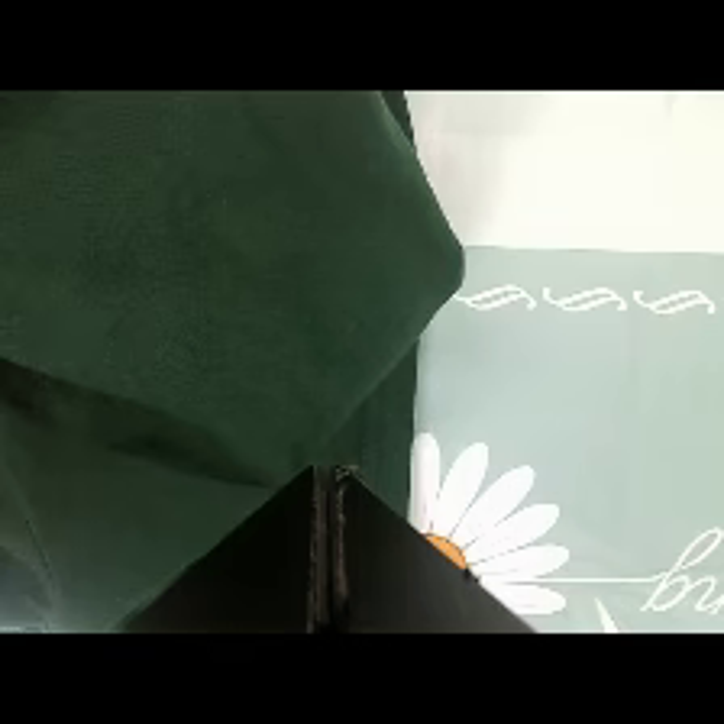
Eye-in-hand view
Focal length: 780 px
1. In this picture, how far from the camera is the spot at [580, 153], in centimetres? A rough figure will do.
about 28 centimetres
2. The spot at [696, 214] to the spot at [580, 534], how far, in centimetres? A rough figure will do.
about 13 centimetres
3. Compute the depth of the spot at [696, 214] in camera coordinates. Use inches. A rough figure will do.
about 12 inches
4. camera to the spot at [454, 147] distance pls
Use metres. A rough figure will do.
about 0.28 metres
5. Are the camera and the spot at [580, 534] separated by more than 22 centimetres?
yes
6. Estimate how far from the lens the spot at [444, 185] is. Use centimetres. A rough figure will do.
about 28 centimetres
